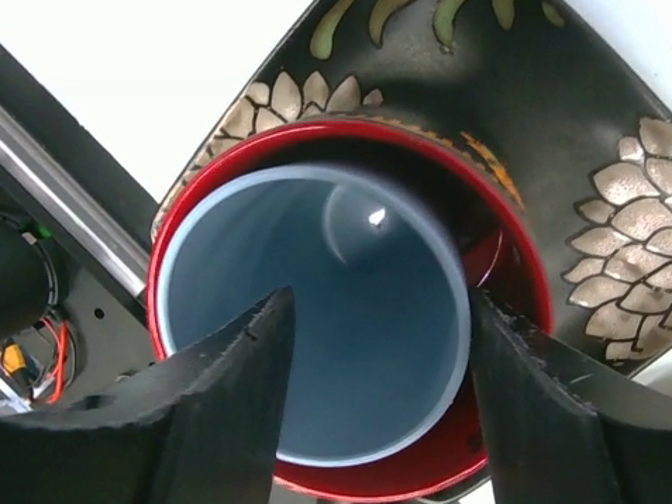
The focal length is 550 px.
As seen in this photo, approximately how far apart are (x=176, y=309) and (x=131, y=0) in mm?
173

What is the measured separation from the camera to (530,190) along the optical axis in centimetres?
22.1

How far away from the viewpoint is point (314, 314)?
18.3 cm

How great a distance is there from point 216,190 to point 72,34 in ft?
0.602

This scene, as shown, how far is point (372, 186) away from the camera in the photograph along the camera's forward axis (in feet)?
0.384

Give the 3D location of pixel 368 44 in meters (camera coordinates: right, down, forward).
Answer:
(0.013, -0.083, 0.217)

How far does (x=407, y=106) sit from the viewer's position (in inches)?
8.82

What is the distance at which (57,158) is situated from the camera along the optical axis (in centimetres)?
30.1

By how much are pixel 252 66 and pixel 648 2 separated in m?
0.165

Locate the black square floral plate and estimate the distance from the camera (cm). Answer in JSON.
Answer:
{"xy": [631, 161], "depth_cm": 20.1}

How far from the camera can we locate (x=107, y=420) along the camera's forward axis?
2.59 inches

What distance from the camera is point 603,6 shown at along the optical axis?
0.660ft

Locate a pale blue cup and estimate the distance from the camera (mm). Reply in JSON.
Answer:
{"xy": [336, 330], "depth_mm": 181}

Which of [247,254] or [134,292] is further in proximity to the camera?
[134,292]

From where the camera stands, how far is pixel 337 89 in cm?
22.8

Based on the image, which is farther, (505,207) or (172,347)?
(172,347)

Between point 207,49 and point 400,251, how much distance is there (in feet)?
0.437

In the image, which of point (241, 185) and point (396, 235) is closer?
point (241, 185)

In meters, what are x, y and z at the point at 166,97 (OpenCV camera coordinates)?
(-0.079, -0.072, 0.263)

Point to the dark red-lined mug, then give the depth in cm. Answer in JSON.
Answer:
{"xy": [507, 262], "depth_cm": 13.6}
